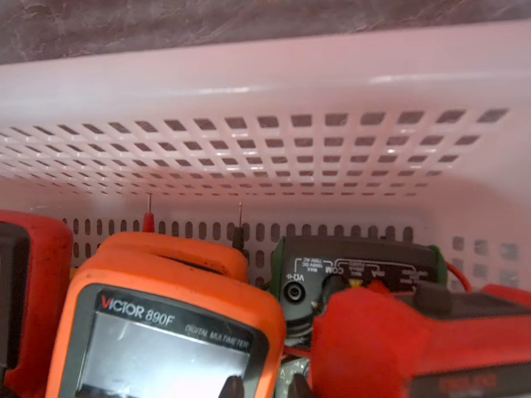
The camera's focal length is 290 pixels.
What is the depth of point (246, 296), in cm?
10.6
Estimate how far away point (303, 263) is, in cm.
13.7
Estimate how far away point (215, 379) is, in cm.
10.3
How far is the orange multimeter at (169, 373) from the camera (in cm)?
10.4
